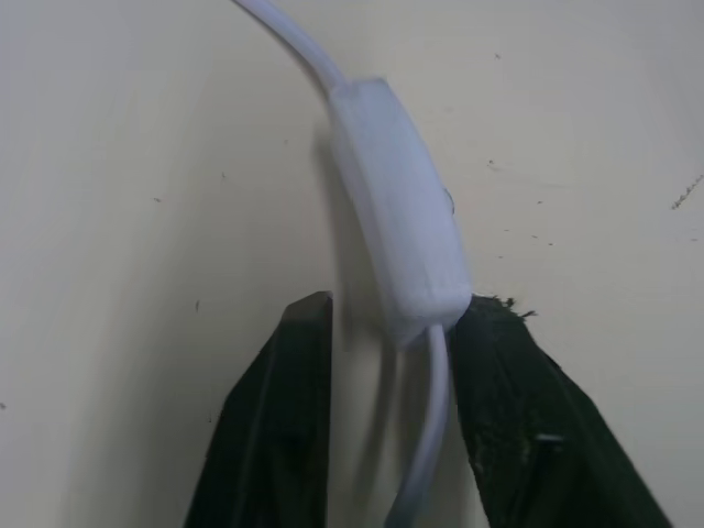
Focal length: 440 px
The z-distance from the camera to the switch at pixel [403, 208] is 3 inches.
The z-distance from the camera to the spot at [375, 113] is 4 inches.
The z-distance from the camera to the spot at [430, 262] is 3 inches.
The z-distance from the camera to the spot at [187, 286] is 4 inches.
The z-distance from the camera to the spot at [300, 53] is 5 inches.
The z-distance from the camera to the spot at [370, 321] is 4 inches.
